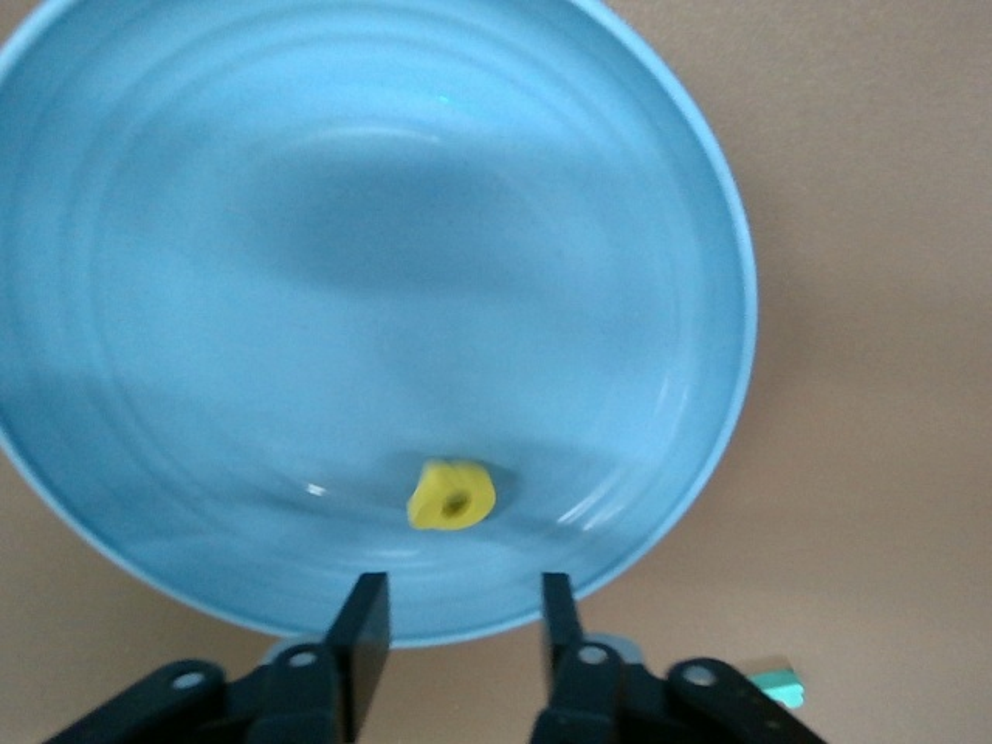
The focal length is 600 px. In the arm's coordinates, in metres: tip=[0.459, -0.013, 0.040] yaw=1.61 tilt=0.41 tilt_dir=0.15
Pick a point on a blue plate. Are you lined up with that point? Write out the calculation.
Blue plate: pixel (389, 234)
Spot straight below the gripper: (462, 519)
Offset right in the image: about -0.014 m
Offset up in the image: about 0.090 m
Image right, in the arm's axes = (cos(yaw), sin(yaw)) = (cos(1.61), sin(1.61)) = (-0.039, 0.999)
Image up, in the arm's axes = (-sin(yaw), cos(yaw)) = (-0.999, -0.039)
Move = offset right * image right + offset up * image up = -0.014 * (-0.039, 0.999) + 0.090 * (-0.999, -0.039) = (-0.089, -0.017) m
New position = tip + move = (0.459, -0.013) + (-0.089, -0.017) = (0.370, -0.030) m
Distance to move = sqrt((-0.089)^2 + (-0.017)^2) = 0.091 m
Lined up (within 0.02 m)? 0.091 >= 0.02, so no
